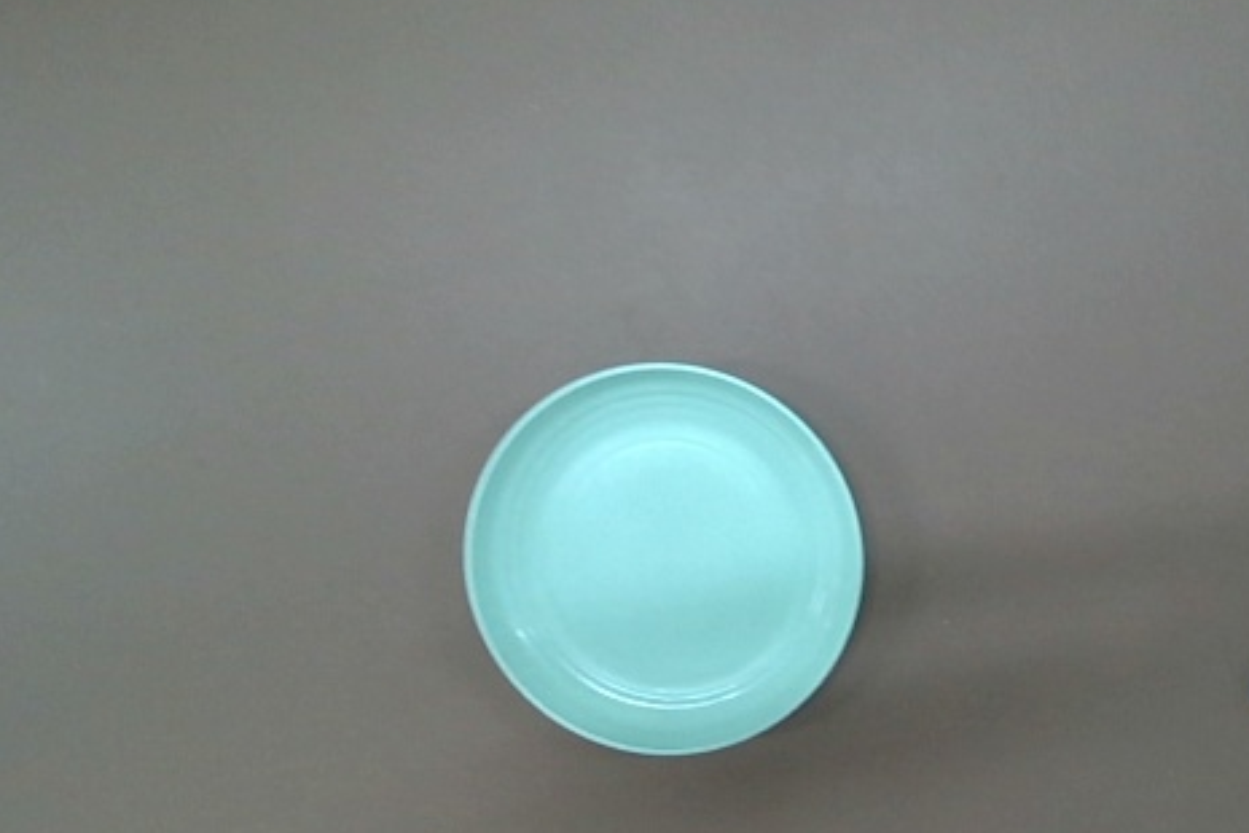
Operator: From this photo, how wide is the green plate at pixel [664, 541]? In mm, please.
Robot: roughly 198 mm
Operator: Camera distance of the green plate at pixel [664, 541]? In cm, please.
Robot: It's roughly 53.5 cm from the lens.
